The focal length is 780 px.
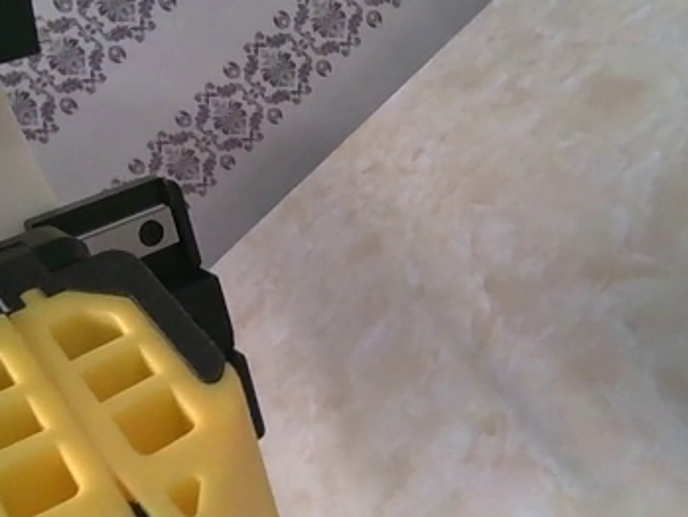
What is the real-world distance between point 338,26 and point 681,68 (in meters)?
0.32

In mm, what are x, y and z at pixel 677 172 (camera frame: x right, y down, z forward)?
(166, -42, 402)

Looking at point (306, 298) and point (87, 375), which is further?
point (306, 298)

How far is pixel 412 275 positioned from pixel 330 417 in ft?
0.34

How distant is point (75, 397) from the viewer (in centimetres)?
11.3

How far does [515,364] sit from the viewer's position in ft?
1.27

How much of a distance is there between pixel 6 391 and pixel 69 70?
1.929ft

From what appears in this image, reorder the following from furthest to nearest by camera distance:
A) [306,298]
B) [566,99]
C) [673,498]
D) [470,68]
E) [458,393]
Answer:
[470,68]
[306,298]
[566,99]
[458,393]
[673,498]

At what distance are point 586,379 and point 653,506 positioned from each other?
7.2 centimetres

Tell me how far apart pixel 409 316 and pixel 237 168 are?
1.018 ft

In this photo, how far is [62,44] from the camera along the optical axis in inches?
25.07

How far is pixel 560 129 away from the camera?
1.607 ft

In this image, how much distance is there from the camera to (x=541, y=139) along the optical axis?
496 mm

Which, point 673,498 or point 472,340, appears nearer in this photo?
point 673,498

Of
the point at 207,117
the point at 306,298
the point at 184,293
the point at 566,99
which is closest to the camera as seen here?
the point at 184,293

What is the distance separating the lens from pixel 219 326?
18.3 cm

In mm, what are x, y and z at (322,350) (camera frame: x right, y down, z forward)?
(-15, 60, 502)

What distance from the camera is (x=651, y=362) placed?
13.29 inches

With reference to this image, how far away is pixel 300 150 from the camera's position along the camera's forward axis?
0.73m

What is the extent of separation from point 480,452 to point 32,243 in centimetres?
26.8

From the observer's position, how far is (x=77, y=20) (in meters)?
0.63

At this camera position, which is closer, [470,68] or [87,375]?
[87,375]

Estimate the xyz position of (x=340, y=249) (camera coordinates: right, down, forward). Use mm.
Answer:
(-4, -6, 570)
